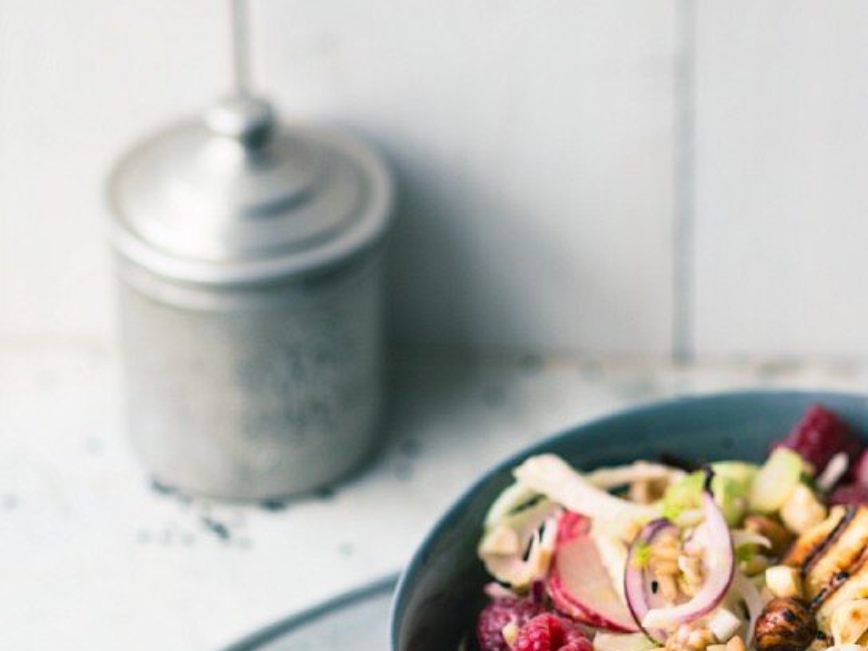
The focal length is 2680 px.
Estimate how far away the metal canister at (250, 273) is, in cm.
85.1
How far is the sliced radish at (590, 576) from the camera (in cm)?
71.7
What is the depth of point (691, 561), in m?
0.700
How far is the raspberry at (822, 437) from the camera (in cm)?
76.2
